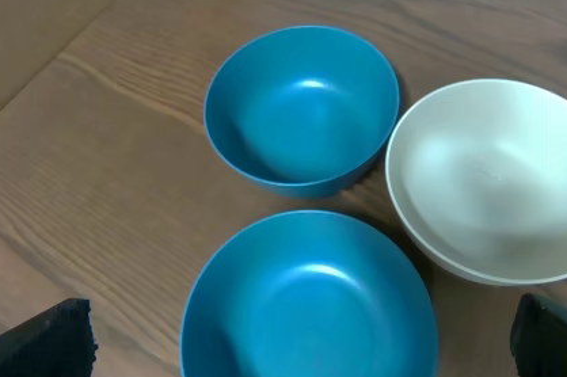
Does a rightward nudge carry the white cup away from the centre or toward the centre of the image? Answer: away from the centre
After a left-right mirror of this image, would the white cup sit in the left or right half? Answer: left
